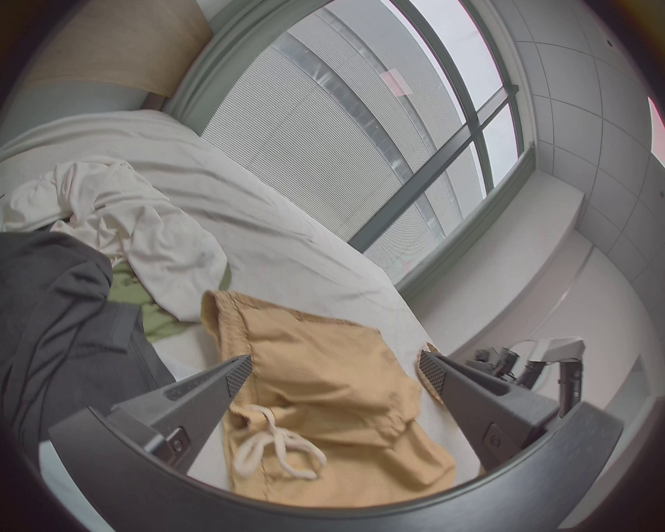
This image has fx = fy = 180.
camera to the spot at (277, 241) distance pls -> ~48 cm
Tell me: the spot at (275, 227) or the spot at (383, 126), which is nearer the camera? -> The spot at (275, 227)
Of the two, the spot at (321, 384) and the spot at (410, 412), which is closest to the camera? -> The spot at (321, 384)
Which is nearer to the camera, would you say: the spot at (302, 202) or the spot at (434, 285)? -> The spot at (302, 202)
How far are the spot at (321, 384) and the spot at (275, 227) from each other? -> ~48 cm
